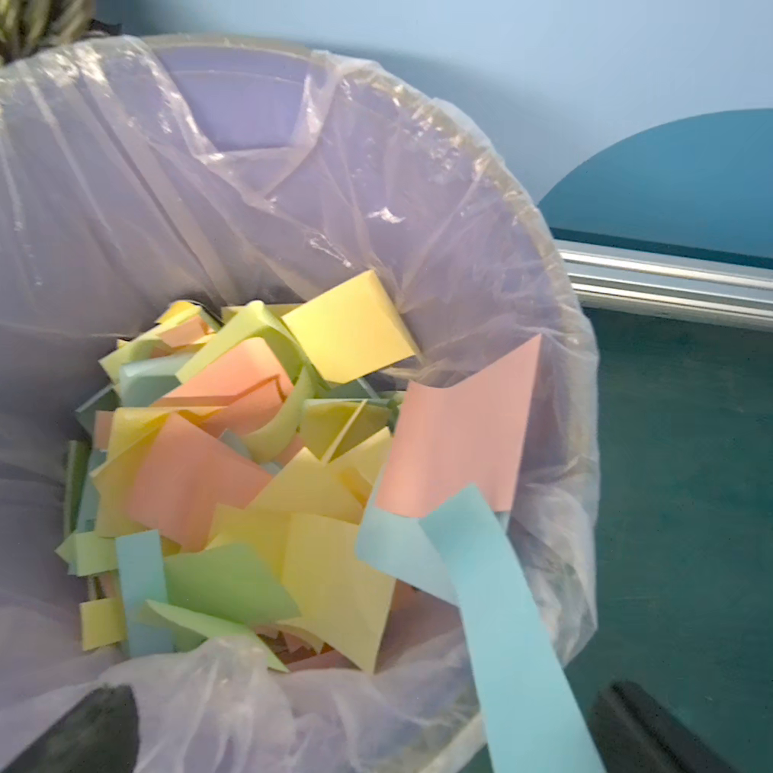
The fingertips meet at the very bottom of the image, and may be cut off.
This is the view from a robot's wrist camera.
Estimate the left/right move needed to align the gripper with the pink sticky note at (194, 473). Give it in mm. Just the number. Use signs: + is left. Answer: +80
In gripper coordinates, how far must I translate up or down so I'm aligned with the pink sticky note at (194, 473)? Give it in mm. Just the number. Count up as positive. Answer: -40
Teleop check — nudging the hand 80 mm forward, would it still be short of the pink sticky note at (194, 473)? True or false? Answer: true
